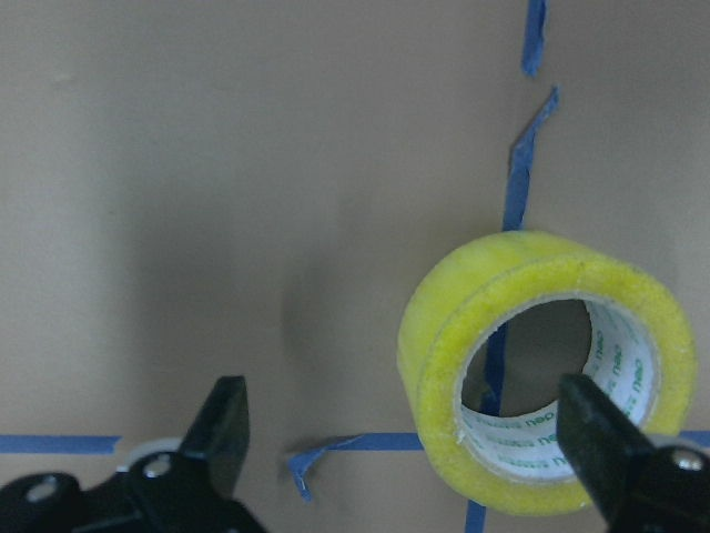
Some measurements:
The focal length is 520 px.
Judging by eye, the spot at pixel (x=525, y=93) is 218 millimeters from the camera.
The image puts the spot at pixel (x=430, y=315) at a depth of 203 millimeters.
Measured from the camera, the spot at pixel (x=314, y=267) is 231 millimeters away.
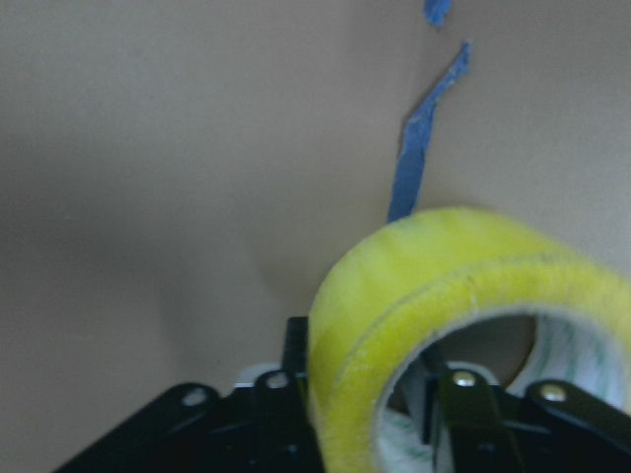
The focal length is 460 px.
Judging by eye, the spot at pixel (x=338, y=348) is 123 millimeters from the camera.
The image puts the spot at pixel (x=221, y=132) at a depth of 148 millimeters.
Measured from the camera, the spot at pixel (x=190, y=206) is 155 millimeters away.
